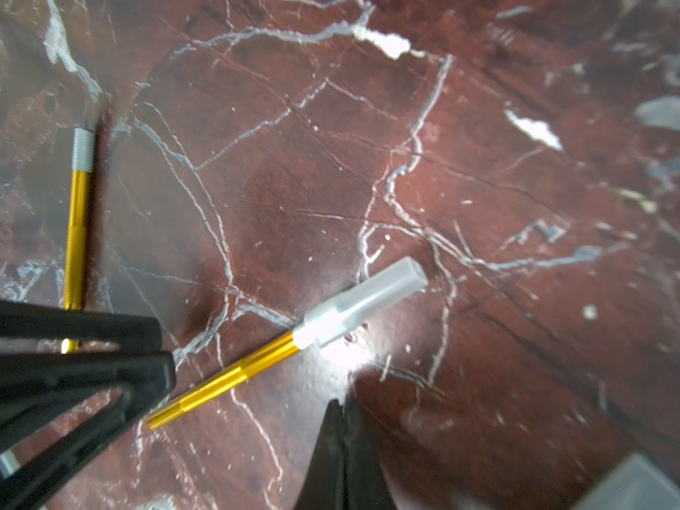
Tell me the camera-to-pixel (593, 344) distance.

Approx. 2.9 inches.

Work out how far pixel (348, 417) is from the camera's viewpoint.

Approx. 3.4 inches.

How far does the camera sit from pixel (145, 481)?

Approx. 5.8 inches.

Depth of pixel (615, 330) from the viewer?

Approx. 2.9 inches.

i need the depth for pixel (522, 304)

Approx. 3.2 inches.

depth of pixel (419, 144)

Approx. 3.5 inches.

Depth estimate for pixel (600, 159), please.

Approx. 2.9 inches.

